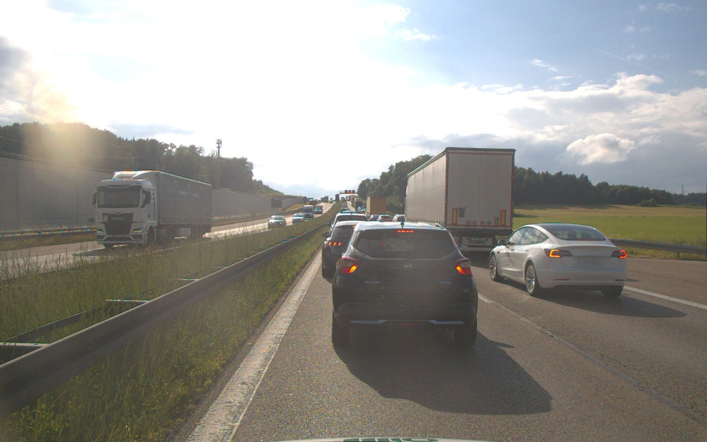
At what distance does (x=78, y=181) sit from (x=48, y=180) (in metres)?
5.55

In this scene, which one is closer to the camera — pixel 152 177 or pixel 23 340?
pixel 23 340

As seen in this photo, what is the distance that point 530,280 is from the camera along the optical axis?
12.4 metres

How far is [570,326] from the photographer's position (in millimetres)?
8650

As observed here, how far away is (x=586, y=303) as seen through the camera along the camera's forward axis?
36.5 ft

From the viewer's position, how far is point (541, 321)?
9.01m

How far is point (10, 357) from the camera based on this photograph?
3599 millimetres

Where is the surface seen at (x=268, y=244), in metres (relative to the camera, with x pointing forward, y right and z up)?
(15.32, -2.32, -0.67)

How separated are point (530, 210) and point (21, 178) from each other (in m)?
39.9

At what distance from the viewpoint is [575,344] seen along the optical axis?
24.6ft

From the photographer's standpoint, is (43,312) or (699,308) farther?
(699,308)

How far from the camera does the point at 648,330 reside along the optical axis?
27.6ft

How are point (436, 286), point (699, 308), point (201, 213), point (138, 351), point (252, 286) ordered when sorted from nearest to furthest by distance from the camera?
point (138, 351) → point (436, 286) → point (252, 286) → point (699, 308) → point (201, 213)

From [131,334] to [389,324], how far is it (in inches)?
109

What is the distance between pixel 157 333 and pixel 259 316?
299 cm

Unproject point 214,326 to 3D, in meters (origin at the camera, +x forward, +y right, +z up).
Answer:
(6.81, -1.66, -1.19)

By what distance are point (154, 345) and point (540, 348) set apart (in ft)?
14.5

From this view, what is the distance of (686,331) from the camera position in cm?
833

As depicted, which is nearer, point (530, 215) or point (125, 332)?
point (125, 332)

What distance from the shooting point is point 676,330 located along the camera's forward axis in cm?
843

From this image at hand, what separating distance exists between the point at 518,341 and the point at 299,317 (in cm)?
333

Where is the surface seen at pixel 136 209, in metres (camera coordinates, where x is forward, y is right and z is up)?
(32.17, -12.07, 0.40)

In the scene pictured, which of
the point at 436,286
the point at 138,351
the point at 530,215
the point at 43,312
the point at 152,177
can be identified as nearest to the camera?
the point at 43,312
